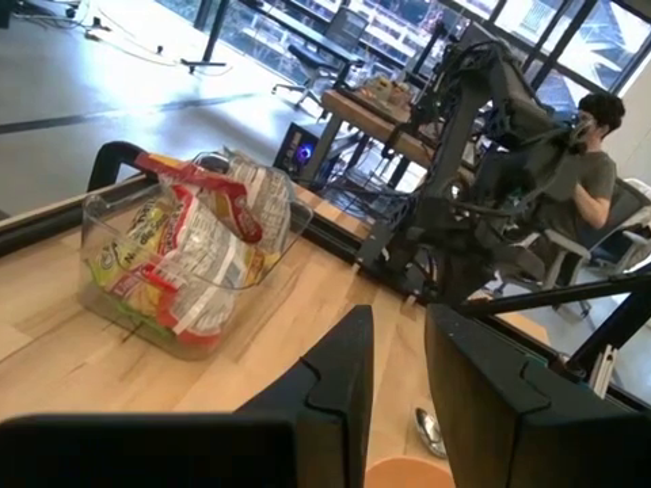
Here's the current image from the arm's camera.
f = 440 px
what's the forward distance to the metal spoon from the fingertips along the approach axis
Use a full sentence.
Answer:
The approach depth from the fingertips to the metal spoon is about 29.4 centimetres.
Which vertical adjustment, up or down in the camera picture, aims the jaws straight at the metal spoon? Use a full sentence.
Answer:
In image space, the end effector points at the metal spoon after moving down.
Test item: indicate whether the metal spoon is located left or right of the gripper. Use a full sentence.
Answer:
The metal spoon is positioned to the gripper's right.
